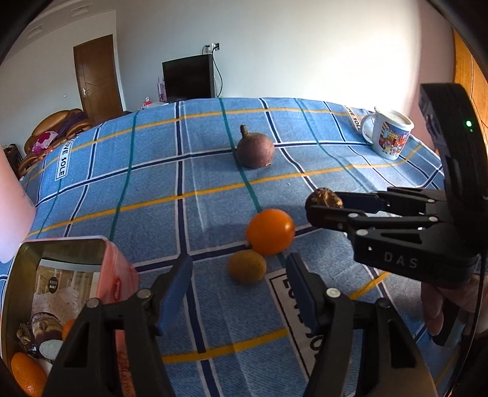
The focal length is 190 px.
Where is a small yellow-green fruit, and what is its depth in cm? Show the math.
Pixel: (247, 266)
Edge pixels: (227, 267), (266, 267)
Size in pixels = 266 − 227 = 39 px
True size ≈ 2.7 cm
Depth = focal length × true size ÷ size in pixels = 190 × 2.7 ÷ 39 = 13.2 cm
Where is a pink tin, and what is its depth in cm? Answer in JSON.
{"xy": [117, 275], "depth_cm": 9.9}
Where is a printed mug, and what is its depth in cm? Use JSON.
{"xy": [390, 137], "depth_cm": 26.1}
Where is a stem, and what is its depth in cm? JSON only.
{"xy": [243, 129], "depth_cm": 21.3}
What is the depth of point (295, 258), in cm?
9.9
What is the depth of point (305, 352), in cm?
9.2
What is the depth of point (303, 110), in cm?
31.4
